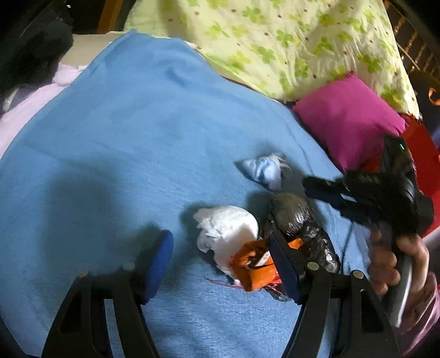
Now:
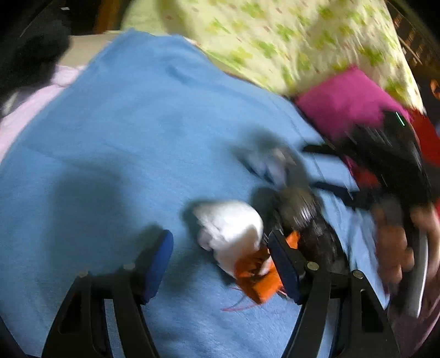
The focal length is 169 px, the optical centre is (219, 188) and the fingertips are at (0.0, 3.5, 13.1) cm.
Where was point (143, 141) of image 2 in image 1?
[140, 144]
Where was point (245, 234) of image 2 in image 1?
[242, 236]
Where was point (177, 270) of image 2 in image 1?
[175, 270]
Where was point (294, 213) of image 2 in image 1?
[288, 216]
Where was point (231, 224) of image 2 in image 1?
[229, 226]
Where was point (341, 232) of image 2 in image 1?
[334, 236]
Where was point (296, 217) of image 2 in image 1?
[290, 220]
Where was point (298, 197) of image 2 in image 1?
[292, 202]
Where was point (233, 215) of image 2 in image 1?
[231, 218]
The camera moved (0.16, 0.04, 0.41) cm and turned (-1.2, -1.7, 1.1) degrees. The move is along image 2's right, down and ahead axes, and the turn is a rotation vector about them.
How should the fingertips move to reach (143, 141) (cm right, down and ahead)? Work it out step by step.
Match in image 1: (140, 144)
Lens distortion: too large to triangulate
Depth ≈ 17.6 cm
Right of the camera ≈ -8.8 cm
Down from the camera ≈ -5.4 cm
Offset = (right, down, depth) - fingertips = (-8.8, -5.4, 17.6) - (0.0, 3.5, 13.1) = (-8.8, -8.9, 4.5) cm
Between the fingers? no
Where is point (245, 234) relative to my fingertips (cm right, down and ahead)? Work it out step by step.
Match in image 1: (242, 236)
Lens distortion: small
With the camera's turn undone = (242, 236) rotated by (1.2, 1.7, -1.1) degrees = (248, 232)
Parallax in x = 248 - 245 = 3 px, too small to triangulate
Depth ≈ 12.7 cm
Right of the camera ≈ 2.1 cm
Down from the camera ≈ 3.6 cm
Offset = (right, down, depth) - fingertips = (2.1, 3.6, 12.7) - (0.0, 3.5, 13.1) = (2.1, 0.1, -0.4) cm
Between the fingers? maybe
